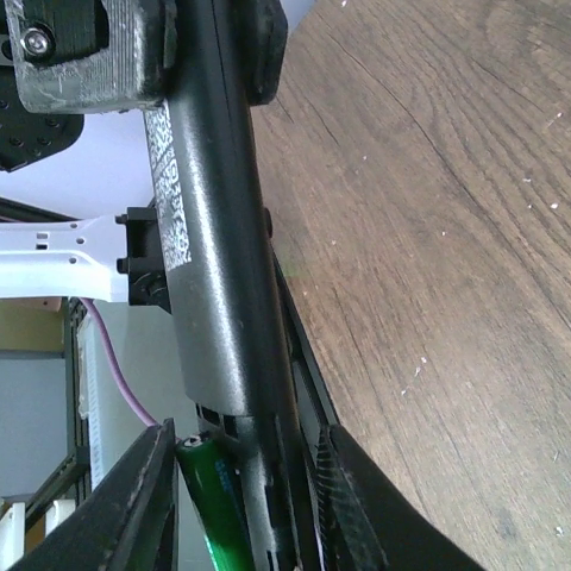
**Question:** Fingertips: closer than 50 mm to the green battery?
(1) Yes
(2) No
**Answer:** 1

